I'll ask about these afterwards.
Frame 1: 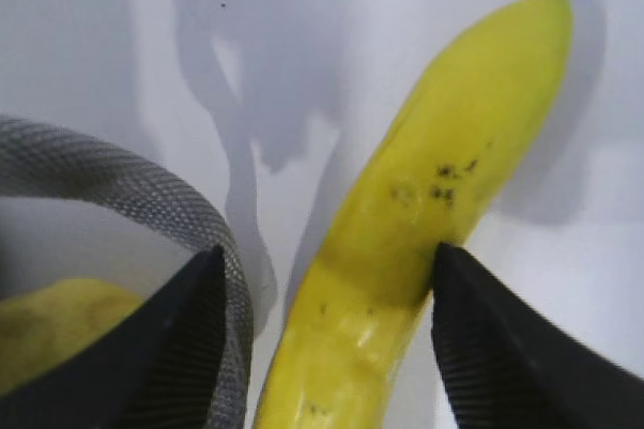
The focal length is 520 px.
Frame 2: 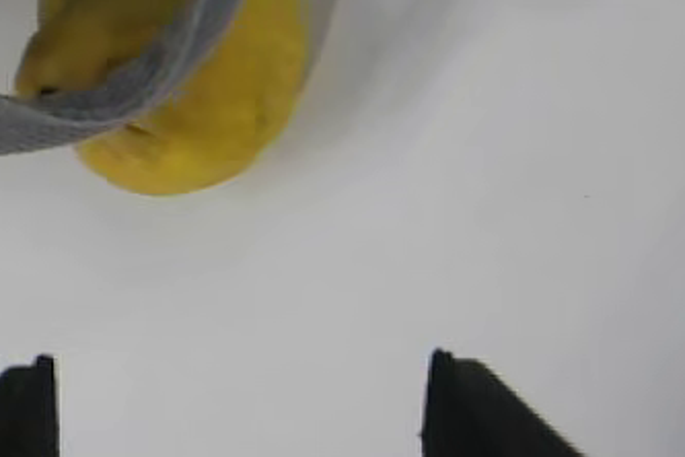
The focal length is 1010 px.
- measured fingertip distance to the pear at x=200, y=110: 12.9 centimetres
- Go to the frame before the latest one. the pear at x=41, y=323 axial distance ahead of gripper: 2.0 centimetres
